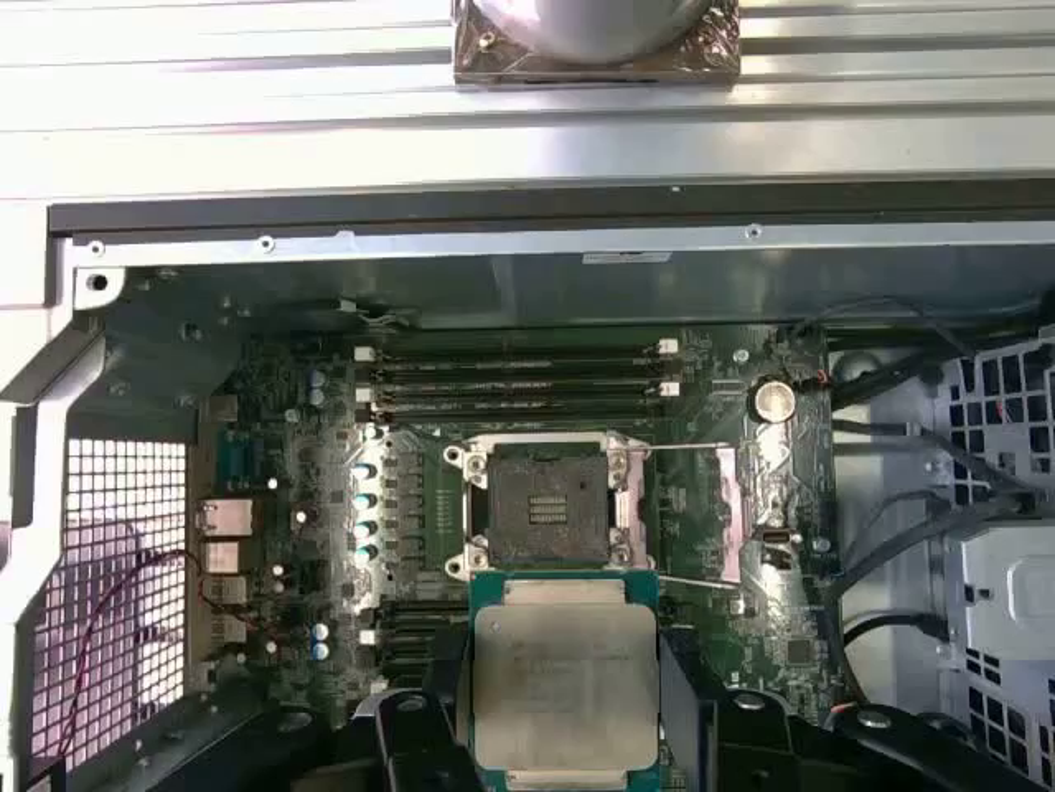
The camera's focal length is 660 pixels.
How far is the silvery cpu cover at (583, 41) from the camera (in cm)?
36.1
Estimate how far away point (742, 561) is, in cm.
32.1
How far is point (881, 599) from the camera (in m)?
0.331
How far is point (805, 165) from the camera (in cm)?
34.9
